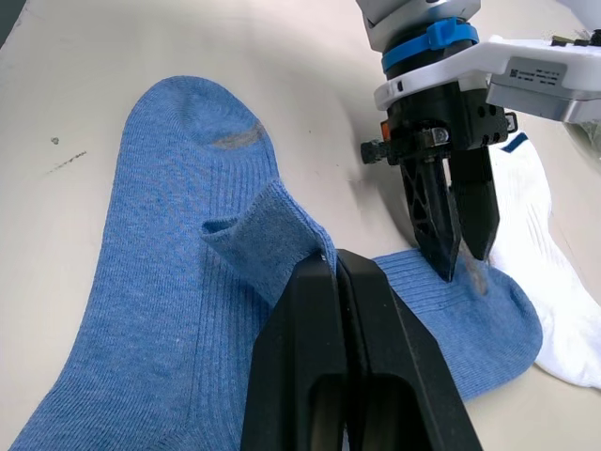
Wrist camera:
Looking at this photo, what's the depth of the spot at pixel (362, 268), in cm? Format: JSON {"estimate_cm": 7.9}
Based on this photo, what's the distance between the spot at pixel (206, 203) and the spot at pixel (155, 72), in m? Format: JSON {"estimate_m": 0.095}
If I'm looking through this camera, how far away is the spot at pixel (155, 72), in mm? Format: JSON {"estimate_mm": 209}
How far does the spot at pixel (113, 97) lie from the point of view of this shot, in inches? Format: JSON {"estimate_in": 7.5}
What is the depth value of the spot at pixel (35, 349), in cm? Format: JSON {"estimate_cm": 12.2}
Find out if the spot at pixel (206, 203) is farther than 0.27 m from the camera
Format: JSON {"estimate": false}
